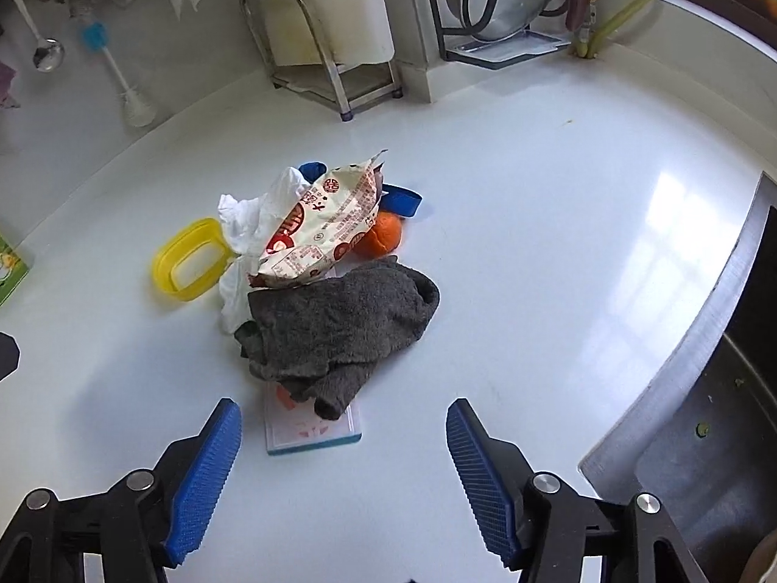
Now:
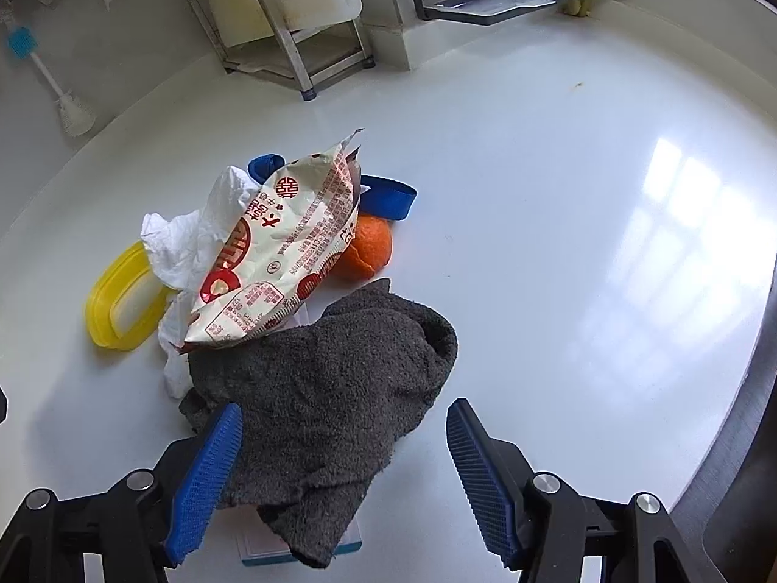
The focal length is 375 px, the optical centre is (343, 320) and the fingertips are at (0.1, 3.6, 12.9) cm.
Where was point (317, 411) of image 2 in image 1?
[341, 324]
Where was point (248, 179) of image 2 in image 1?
[302, 177]
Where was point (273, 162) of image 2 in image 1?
[318, 168]
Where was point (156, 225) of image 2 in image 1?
[229, 202]
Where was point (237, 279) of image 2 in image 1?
[293, 242]
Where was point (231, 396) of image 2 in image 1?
[278, 322]
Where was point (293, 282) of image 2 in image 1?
[331, 247]
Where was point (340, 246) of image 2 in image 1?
[364, 228]
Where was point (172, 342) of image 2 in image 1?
[229, 291]
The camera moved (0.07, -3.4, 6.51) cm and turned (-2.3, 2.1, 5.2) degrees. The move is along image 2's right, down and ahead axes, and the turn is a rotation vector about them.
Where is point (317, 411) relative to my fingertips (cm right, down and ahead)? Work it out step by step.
In image 1: (341, 324)
Lens distortion: small
With the camera's turn undone = (341, 324) rotated by (2.3, -2.1, -5.2) degrees = (327, 310)
Shift in y = 310 - 411 = -101 px
Pixels from centre = 310 - 320 = -10 px
Depth = (focal length · move down - pixels from centre · move ahead) / shift = (375 · (-3.4) - (-10) · 6.51) / (-101) = (-1275 - (-65.1)) / (-101) = -1209.9 / (-101) = 12.0 cm
Right of the camera = (x - centre x) · depth / focal length = (317 - 343) · 12.0 / 375 = -0.8 cm
Down from the camera = (y - centre y) · depth / focal length = (411 - 320) · 12.0 / 375 = 2.9 cm
Offset = (right, down, depth) - fingertips = (-0.8, 2.9, 12.0) - (0.1, 3.6, 12.9) = (-0.9, -0.7, -0.9) cm
Would closing now pinch that exact spot? yes
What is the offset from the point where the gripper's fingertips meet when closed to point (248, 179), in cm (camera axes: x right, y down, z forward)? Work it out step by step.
In image 1: (302, 177)
Lens distortion: too large to triangulate
Depth by eye ≈ 16.1 cm
Right of the camera ≈ -4.4 cm
Down from the camera ≈ -6.5 cm
Offset = (right, down, depth) - fingertips = (-4.4, -6.5, 16.1) - (0.1, 3.6, 12.9) = (-4.5, -10.1, 3.2) cm
Would closing now pinch that exact spot? no
